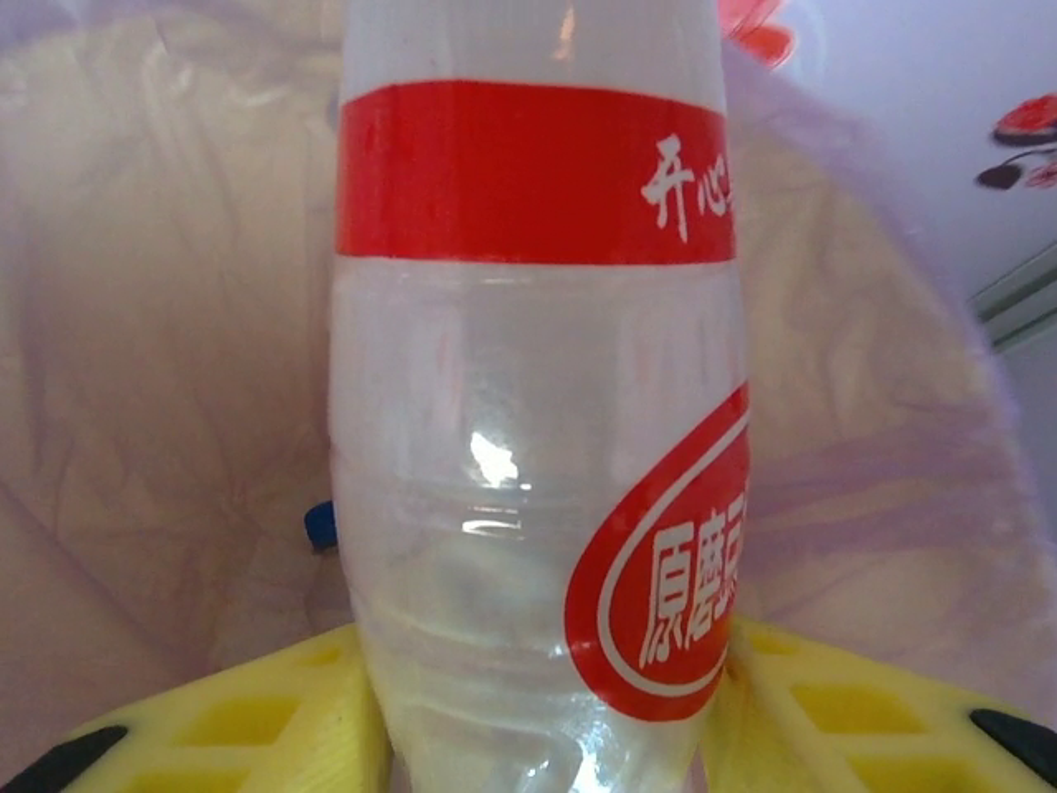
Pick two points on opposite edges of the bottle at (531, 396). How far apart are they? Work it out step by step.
True size ~ 4.7 cm
Opposite edges: (331, 396), (747, 396)
Size in pixels = 747 - 331 = 416 px
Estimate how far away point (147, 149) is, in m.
0.166
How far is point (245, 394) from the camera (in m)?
0.291
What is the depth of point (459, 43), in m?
0.059
